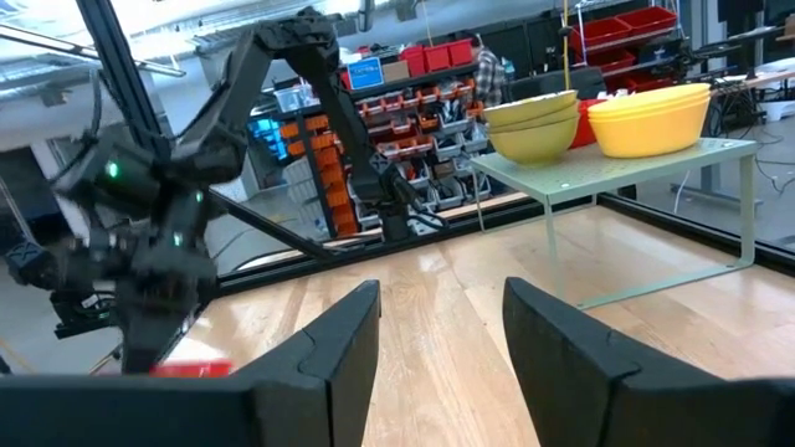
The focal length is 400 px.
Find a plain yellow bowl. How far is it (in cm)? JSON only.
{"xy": [528, 109], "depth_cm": 46.6}
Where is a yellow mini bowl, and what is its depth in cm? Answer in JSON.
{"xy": [661, 97], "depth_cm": 39.7}
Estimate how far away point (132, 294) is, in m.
0.34
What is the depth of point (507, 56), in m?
4.36
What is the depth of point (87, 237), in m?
0.34
